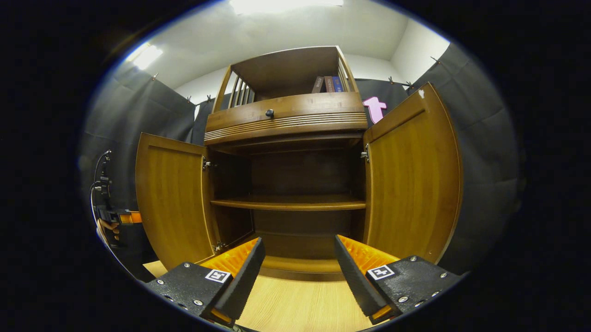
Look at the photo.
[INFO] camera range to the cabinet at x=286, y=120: 42 centimeters
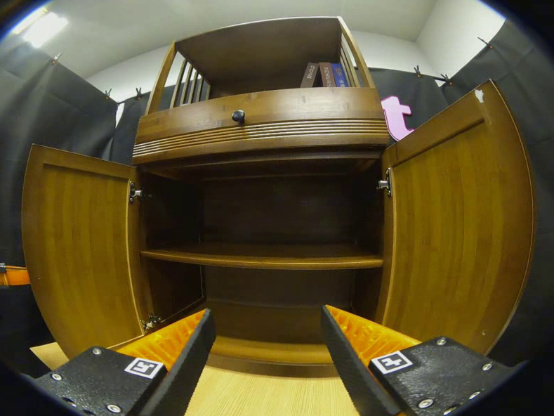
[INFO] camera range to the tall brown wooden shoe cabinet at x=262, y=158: 43 centimeters
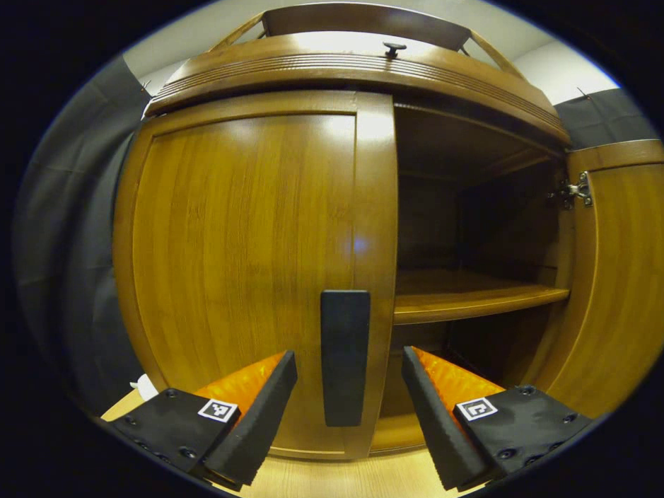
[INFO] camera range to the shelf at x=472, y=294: 23 centimeters
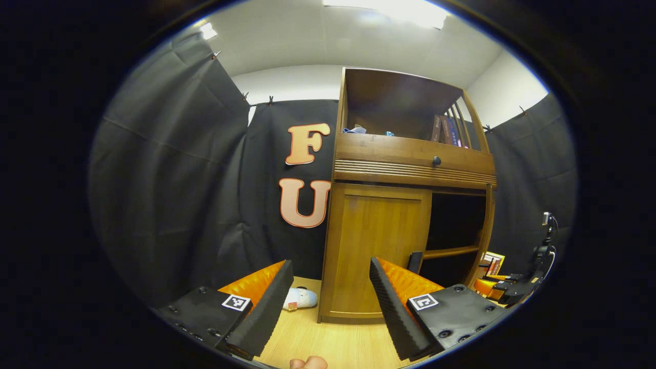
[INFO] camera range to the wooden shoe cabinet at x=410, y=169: 39 centimeters
